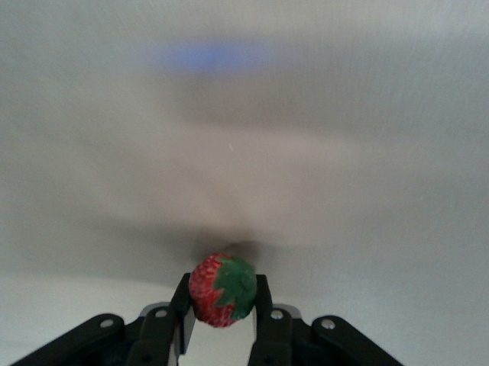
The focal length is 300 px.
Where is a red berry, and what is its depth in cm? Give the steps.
Location: (223, 290)
Opposite edges: (214, 326), (229, 256)
Size in pixels = sqrt((229 - 214)^2 + (326 - 256)^2) = 72 px
Real size: about 3.0 cm
Distance from the camera = focal length * real size / size in pixels = 300 * 3.0 / 72 = 12.5 cm
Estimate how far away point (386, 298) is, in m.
0.166
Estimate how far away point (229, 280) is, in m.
0.123
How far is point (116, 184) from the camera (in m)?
0.134
